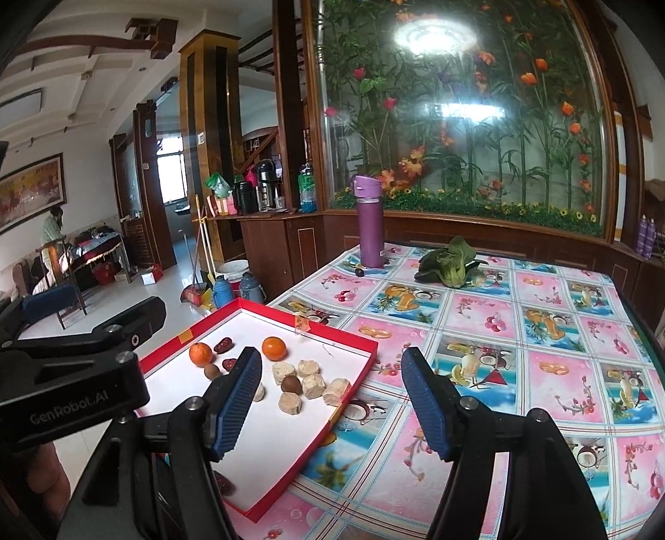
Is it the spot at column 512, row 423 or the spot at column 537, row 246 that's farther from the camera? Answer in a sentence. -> Of the spot at column 512, row 423 and the spot at column 537, row 246, the camera is farther from the spot at column 537, row 246.
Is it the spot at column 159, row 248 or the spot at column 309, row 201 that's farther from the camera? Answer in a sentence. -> Of the spot at column 159, row 248 and the spot at column 309, row 201, the camera is farther from the spot at column 159, row 248.
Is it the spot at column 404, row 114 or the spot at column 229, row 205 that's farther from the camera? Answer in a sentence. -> Of the spot at column 404, row 114 and the spot at column 229, row 205, the camera is farther from the spot at column 229, row 205.
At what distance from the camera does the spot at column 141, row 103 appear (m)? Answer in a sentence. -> Looking through the camera, the spot at column 141, row 103 is about 2.3 metres away.
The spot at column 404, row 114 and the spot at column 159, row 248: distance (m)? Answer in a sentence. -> The real-world distance between the spot at column 404, row 114 and the spot at column 159, row 248 is approximately 3.4 metres.
